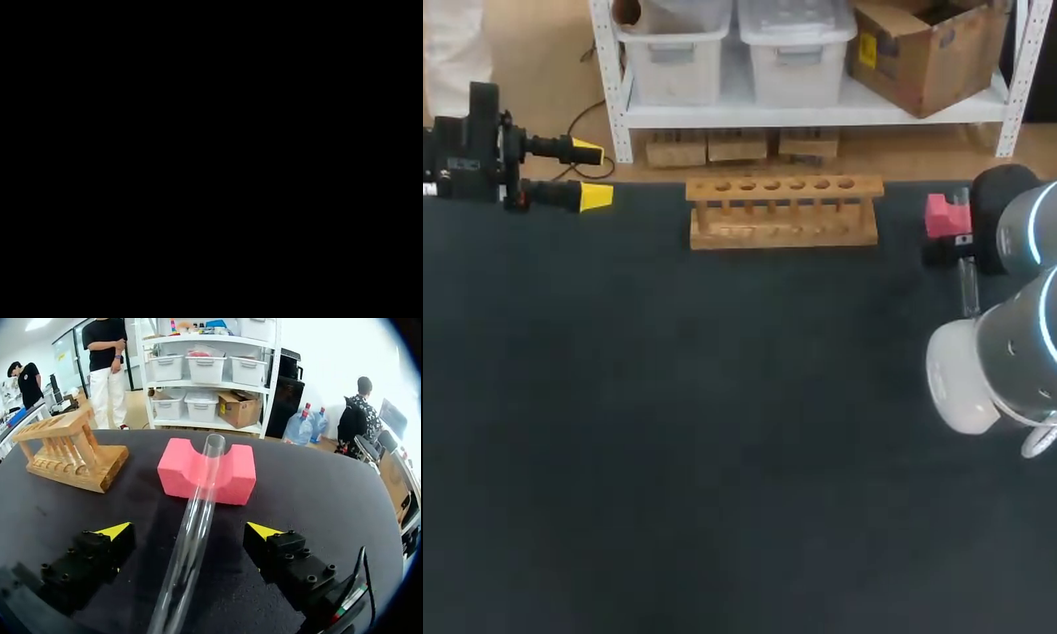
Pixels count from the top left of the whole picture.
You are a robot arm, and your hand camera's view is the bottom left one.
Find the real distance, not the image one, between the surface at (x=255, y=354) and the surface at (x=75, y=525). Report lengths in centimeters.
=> ~186.6 centimeters
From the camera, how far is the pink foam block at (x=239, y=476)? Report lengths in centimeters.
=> ~11.6 centimeters
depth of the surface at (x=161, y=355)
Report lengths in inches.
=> ~50.1 inches
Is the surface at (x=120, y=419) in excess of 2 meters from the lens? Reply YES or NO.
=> NO
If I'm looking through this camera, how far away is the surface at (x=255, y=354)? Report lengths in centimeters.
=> ~122.1 centimeters
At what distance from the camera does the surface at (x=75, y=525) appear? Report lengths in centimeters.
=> ~10.5 centimeters
